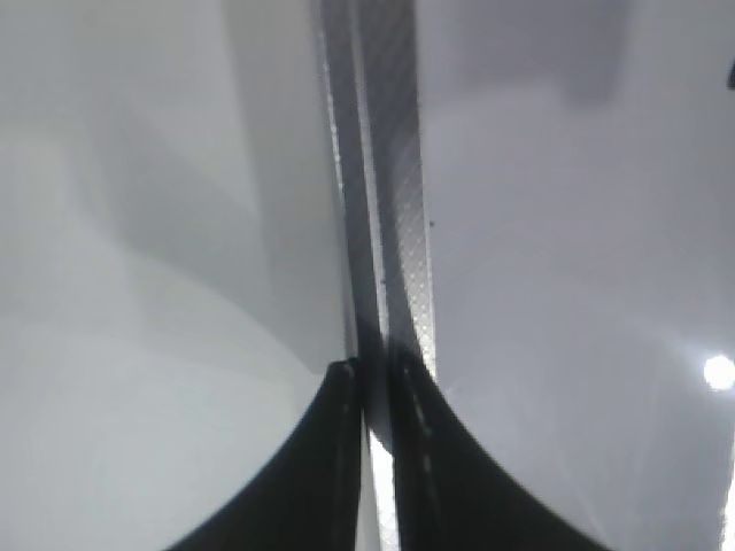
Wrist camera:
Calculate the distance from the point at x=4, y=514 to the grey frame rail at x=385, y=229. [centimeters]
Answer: Roughly 13.2 cm.
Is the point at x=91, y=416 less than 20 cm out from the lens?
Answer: Yes.
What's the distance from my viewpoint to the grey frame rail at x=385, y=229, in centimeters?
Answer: About 11.6 cm.
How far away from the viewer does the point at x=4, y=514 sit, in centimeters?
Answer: That's 15.2 cm.
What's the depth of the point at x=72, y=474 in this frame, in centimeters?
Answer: Approximately 14.8 cm.
